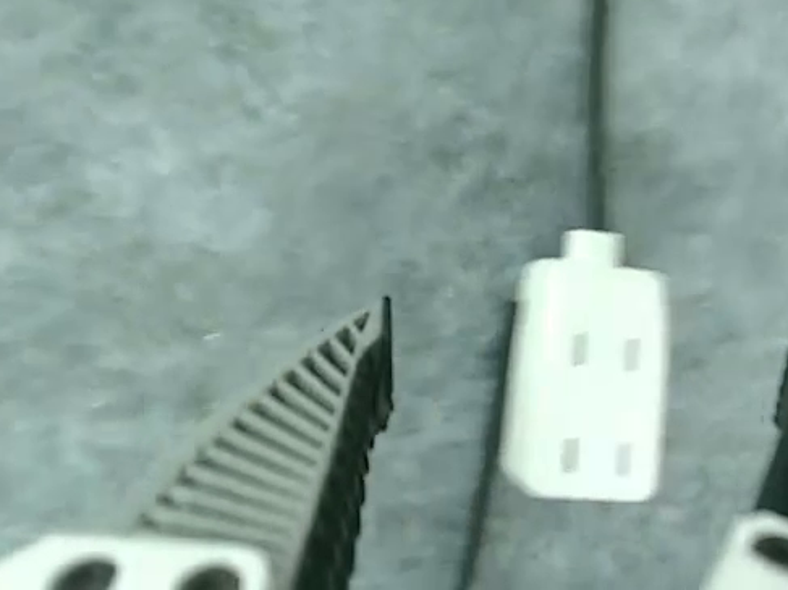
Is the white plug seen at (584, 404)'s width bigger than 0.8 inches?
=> Yes
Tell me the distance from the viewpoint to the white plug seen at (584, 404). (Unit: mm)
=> 150 millimeters
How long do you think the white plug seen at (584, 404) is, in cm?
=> 5.6 centimeters
